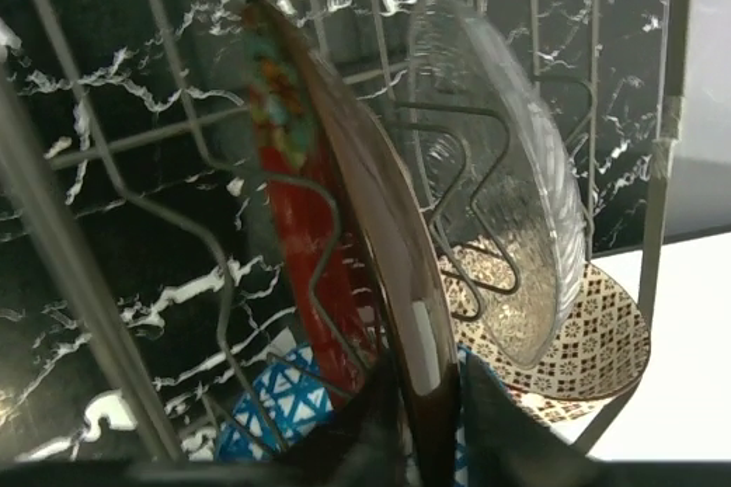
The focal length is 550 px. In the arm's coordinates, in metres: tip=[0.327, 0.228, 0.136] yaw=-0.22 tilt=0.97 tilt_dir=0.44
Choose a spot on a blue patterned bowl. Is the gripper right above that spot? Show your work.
Blue patterned bowl: at (296, 402)
Going straight down, the gripper lands at: (206, 275)
Error right in the picture ~ 0.016 m
Error up in the picture ~ -0.055 m
Picture right, in the arm's axes = (cos(yaw), sin(yaw)) = (cos(-0.22), sin(-0.22)) = (0.976, -0.218)
Picture up, in the arm's axes = (-sin(yaw), cos(yaw)) = (0.218, 0.976)
Move = error right * picture right + error up * picture up = 0.016 * (0.976, -0.218) + (-0.055) * (0.218, 0.976) = (0.004, -0.057) m
Goal = tip + move = (0.327, 0.228) + (0.004, -0.057) = (0.331, 0.171) m
Distance to move = sqrt(0.004**2 + (-0.057)**2) = 0.057 m
Lined up (within 0.02 m)? 0.057 >= 0.02, so no
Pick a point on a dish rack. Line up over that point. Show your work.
Dish rack: at (13, 146)
Going straight down, the gripper lands at: (206, 275)
Error right in the picture ~ -0.055 m
Error up in the picture ~ 0.056 m
Picture right, in the arm's axes = (cos(yaw), sin(yaw)) = (cos(-0.22), sin(-0.22)) = (0.976, -0.218)
Picture up, in the arm's axes = (-sin(yaw), cos(yaw)) = (0.218, 0.976)
Move = error right * picture right + error up * picture up = -0.055 * (0.976, -0.218) + 0.056 * (0.218, 0.976) = (-0.041, 0.067) m
Goal = tip + move = (0.327, 0.228) + (-0.041, 0.067) = (0.286, 0.295) m
Distance to move = sqrt((-0.041)**2 + 0.067**2) = 0.079 m
Already lined up (within 0.02 m)? 0.079 >= 0.02, so no
